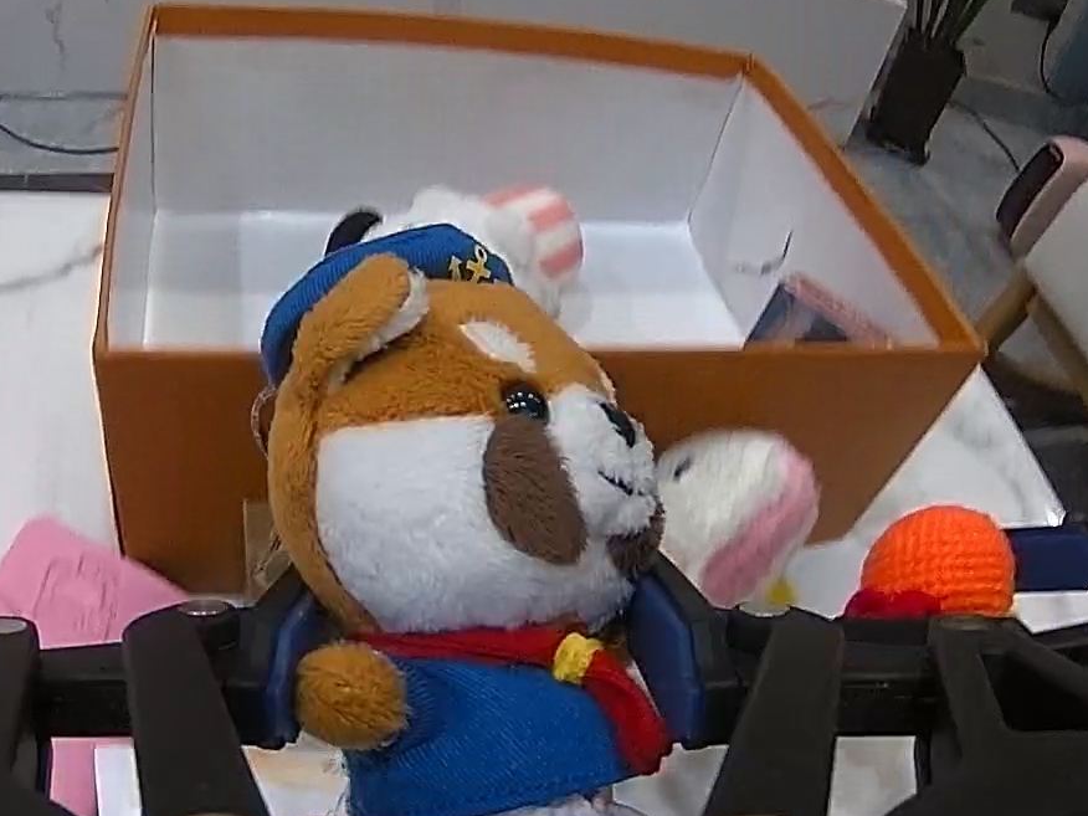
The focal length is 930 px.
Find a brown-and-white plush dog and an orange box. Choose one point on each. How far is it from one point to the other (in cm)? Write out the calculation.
Brown-and-white plush dog: pixel (462, 489), depth ≈ 11.6 cm
Orange box: pixel (262, 124), depth ≈ 40.9 cm
Gap across the image ≈ 15.6 cm
Depth gap = 40.9 - 11.6 = 29.3 cm
Total distance = √(gap across the image² + depth gap²) = √(15.6² + 29.3²) = 33.2 cm
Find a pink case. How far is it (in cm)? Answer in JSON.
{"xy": [76, 590], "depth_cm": 26.7}
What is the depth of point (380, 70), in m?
0.404
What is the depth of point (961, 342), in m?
0.310
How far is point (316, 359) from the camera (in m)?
0.124
